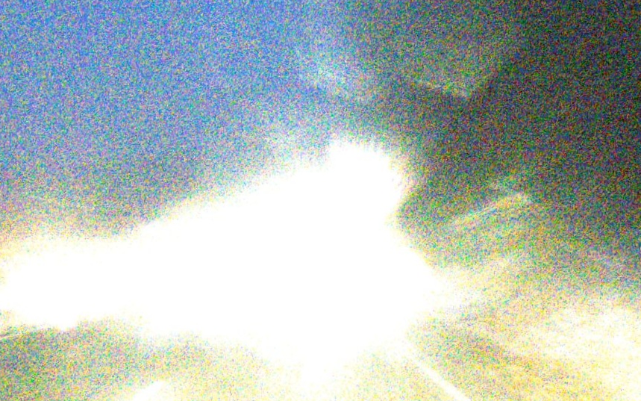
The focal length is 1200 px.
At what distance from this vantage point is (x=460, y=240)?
4431 centimetres

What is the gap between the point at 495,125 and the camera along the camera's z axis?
38575mm

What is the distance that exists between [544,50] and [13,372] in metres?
26.5

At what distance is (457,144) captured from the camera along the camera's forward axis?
173 feet

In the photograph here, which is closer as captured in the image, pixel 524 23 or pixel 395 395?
pixel 395 395

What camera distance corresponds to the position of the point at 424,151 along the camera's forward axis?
171ft

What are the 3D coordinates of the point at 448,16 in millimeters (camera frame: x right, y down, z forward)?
(4241, -5803, 40119)

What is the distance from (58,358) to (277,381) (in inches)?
177

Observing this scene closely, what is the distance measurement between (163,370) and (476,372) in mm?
4225

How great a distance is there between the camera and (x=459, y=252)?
152ft

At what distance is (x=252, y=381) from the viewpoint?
1468cm

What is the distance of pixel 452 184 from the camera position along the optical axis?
46.1 metres

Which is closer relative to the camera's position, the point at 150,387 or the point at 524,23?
the point at 150,387

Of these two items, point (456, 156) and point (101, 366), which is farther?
point (456, 156)

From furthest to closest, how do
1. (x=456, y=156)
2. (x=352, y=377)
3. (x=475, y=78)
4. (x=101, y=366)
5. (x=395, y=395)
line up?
(x=456, y=156)
(x=475, y=78)
(x=101, y=366)
(x=352, y=377)
(x=395, y=395)

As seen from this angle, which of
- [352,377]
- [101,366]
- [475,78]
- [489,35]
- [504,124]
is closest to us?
[352,377]

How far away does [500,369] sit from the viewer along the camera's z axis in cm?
1447

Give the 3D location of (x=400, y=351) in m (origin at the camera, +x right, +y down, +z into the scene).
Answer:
(1.28, 2.31, 19.32)

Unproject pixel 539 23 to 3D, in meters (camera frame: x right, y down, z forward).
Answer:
(6.30, -4.84, 34.93)

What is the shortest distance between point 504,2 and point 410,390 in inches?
1093

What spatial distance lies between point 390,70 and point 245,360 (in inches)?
1145

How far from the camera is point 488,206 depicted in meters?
37.5

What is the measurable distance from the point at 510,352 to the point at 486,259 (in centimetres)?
1923
